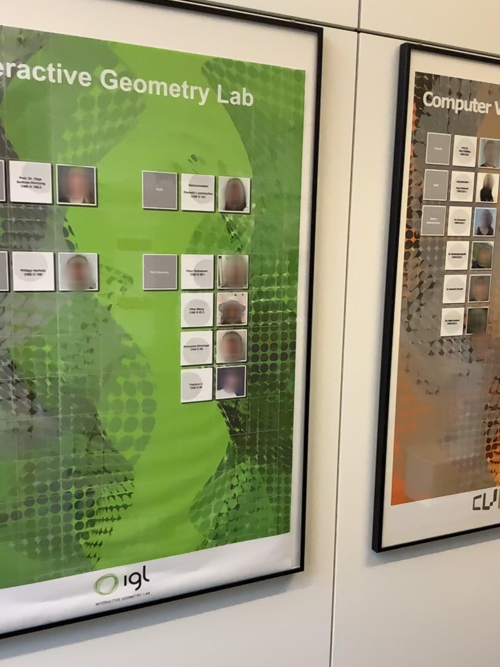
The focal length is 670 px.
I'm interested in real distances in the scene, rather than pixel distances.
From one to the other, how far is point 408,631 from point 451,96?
1476 mm

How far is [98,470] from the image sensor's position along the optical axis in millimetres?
1436

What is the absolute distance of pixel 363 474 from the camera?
1.76 m

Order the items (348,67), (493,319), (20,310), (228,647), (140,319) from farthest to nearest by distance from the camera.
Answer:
1. (493,319)
2. (228,647)
3. (348,67)
4. (140,319)
5. (20,310)

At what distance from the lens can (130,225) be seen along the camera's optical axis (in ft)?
4.57

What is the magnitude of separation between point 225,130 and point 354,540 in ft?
3.59

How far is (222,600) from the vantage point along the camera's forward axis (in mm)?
1638

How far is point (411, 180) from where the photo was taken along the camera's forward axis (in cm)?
167

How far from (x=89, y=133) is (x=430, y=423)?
1133mm

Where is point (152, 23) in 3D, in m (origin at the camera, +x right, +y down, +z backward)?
(-0.19, -0.62, -1.35)

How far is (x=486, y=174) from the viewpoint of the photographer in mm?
1766

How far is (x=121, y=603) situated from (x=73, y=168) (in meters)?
0.94

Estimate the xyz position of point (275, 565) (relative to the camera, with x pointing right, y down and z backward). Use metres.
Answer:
(0.06, 0.58, -1.67)

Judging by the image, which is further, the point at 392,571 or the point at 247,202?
the point at 392,571

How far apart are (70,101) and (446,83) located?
931mm

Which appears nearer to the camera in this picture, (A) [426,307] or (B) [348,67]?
(B) [348,67]

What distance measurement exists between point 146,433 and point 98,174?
55cm

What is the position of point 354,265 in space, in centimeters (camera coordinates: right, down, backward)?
(26, -17, -166)

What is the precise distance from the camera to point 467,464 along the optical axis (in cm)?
190

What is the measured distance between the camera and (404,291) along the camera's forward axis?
1.71 meters

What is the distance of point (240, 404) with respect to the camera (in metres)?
1.56

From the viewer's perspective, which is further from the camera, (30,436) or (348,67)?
(348,67)

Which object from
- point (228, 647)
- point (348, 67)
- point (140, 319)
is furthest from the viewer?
point (228, 647)
